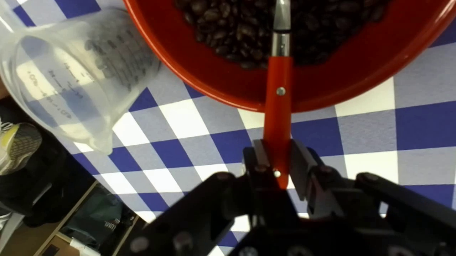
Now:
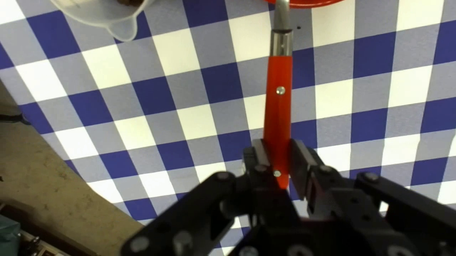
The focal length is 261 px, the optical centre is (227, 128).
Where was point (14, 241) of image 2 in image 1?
[118, 205]
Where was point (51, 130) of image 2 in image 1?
[98, 172]
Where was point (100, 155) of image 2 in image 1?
[139, 194]
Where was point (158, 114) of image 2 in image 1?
[179, 168]
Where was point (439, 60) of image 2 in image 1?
out of view
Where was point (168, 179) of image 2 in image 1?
hidden
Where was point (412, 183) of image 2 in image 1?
out of view
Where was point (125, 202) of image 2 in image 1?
hidden
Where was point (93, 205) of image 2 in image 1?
hidden
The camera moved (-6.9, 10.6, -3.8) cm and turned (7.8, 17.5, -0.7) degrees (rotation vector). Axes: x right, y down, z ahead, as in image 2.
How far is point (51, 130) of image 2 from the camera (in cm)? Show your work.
Same point in image 1: (98, 172)
Lens distortion: small
Corrected for the turn = (98, 172) rotated by (-7.8, -17.5, 0.7) degrees = (-33, 223)
Parallax in y = 223 - 130 = 93 px
Pixels from centre = 223 - 128 = 95 px
Depth = (focal length * move down - pixels from centre * move ahead) / parallax = (261 * 10.6 - 95 * (-3.8)) / 93 = (2766.6 - (-361)) / 93 = 3127.6 / 93 = 33.6 cm
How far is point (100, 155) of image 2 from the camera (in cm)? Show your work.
Same point in image 1: (139, 194)
Lens distortion: small
Corrected for the turn = (139, 194) rotated by (-7.8, -17.5, 0.7) degrees = (27, 248)
Parallax in y = 248 - 155 = 93 px
Pixels from centre = 248 - 128 = 120 px
Depth = (focal length * move down - pixels from centre * move ahead) / parallax = (261 * 10.6 - 120 * (-3.8)) / 93 = (2766.6 - (-456)) / 93 = 3222.6 / 93 = 34.7 cm
